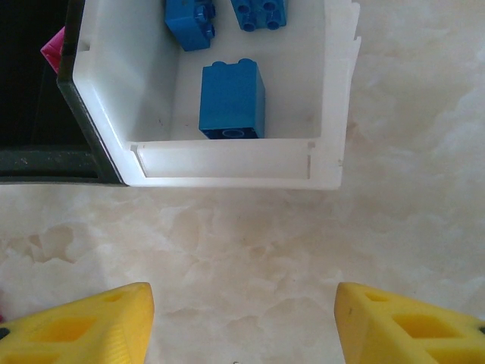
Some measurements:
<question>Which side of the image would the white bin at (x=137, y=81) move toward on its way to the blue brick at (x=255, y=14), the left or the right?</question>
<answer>right</answer>
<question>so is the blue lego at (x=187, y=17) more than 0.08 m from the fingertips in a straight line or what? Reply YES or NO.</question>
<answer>YES</answer>
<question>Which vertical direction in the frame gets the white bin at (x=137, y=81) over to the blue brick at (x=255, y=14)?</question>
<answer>up</answer>
